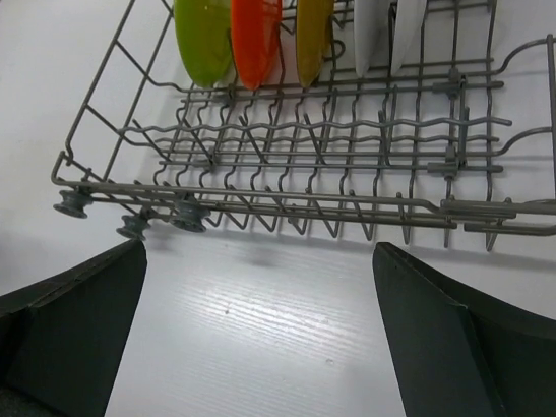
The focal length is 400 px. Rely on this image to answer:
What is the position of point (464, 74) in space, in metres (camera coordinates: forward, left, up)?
(0.359, -0.169, 0.122)

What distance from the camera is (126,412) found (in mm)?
346

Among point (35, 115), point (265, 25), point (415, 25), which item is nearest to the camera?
point (415, 25)

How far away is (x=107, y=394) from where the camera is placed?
0.389 ft

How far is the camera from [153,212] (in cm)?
38.5

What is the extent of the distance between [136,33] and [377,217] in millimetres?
448

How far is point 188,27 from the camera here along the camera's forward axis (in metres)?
0.367

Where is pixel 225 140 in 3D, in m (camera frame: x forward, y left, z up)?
(0.420, 0.056, 0.072)

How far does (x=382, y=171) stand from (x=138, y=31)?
424 millimetres

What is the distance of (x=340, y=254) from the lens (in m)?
0.336

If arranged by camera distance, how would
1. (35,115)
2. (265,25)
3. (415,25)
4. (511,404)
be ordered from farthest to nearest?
1. (35,115)
2. (265,25)
3. (415,25)
4. (511,404)

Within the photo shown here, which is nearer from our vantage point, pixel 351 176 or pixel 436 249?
pixel 436 249

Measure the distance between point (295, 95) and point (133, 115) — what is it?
0.707ft

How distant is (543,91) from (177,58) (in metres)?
0.406

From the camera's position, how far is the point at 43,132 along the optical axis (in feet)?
1.774

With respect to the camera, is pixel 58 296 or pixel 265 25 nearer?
pixel 58 296

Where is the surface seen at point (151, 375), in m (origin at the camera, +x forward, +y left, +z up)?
(0.352, 0.111, -0.147)

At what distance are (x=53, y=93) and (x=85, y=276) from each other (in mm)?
576

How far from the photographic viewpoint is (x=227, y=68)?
16.71 inches

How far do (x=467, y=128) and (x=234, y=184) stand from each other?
0.713ft

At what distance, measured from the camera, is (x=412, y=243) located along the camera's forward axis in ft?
1.049

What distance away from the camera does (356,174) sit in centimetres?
35.7

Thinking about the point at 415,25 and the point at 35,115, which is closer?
the point at 415,25
